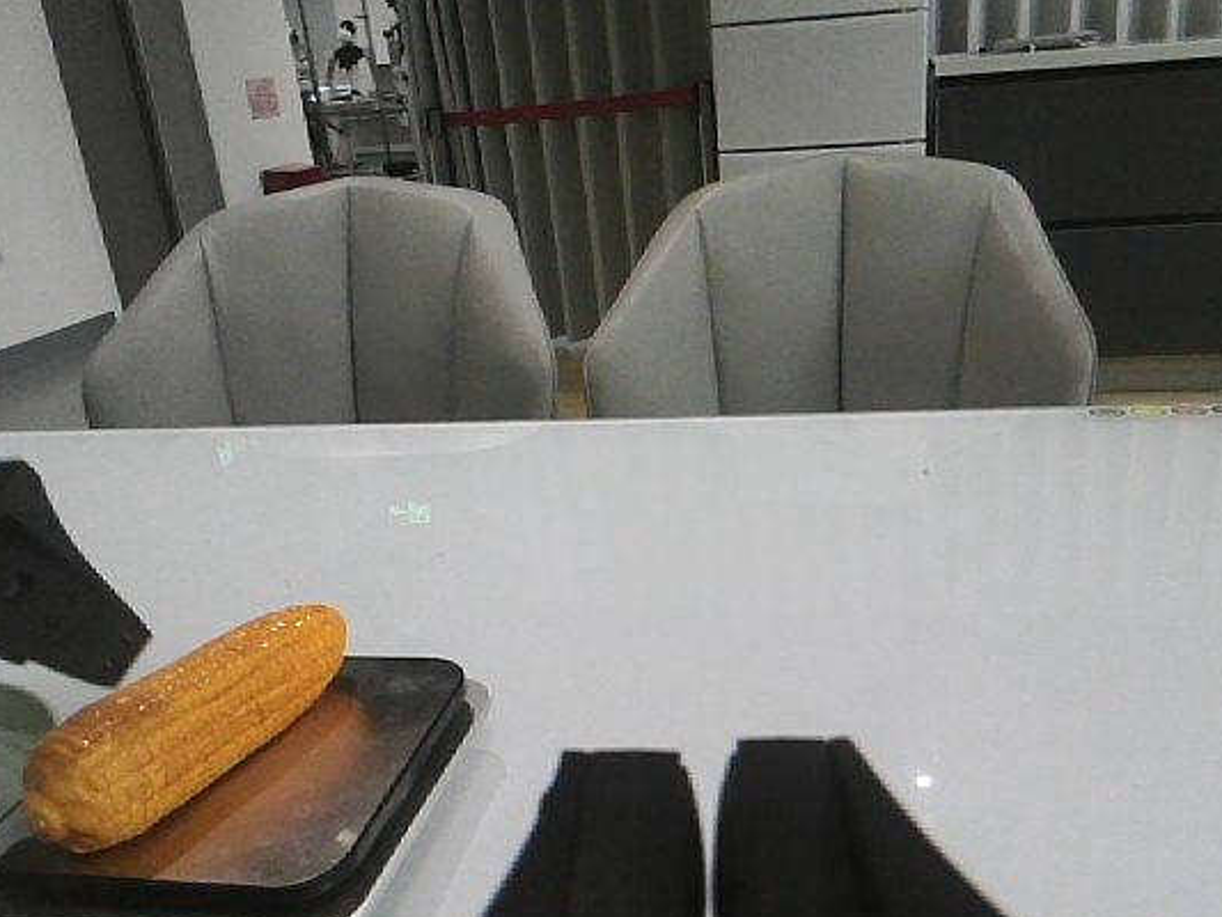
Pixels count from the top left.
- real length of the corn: 13.3 centimetres
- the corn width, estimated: 4.5 centimetres
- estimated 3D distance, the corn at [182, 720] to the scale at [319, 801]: 5.4 centimetres
